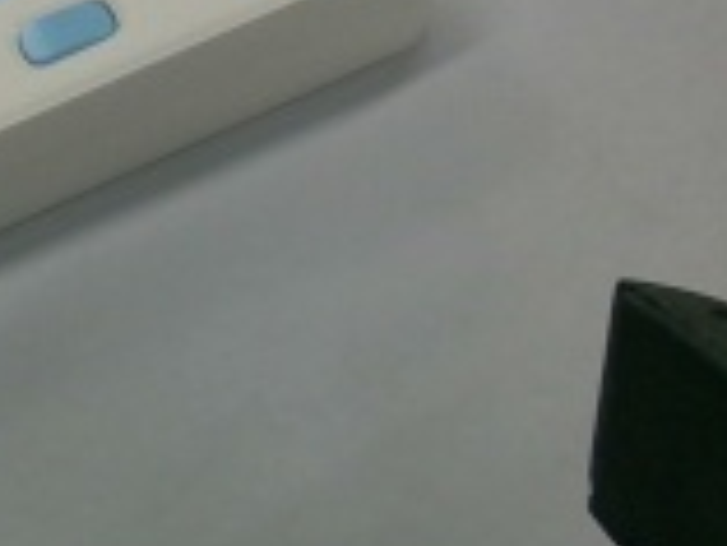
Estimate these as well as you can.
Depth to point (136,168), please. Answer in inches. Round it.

about 8 in

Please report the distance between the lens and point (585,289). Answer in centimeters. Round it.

about 19 cm

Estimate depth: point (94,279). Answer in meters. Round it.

about 0.19 m

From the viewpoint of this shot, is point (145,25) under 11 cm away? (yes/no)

no

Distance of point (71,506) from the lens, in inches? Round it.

about 7 in

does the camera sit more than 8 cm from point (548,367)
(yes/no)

yes

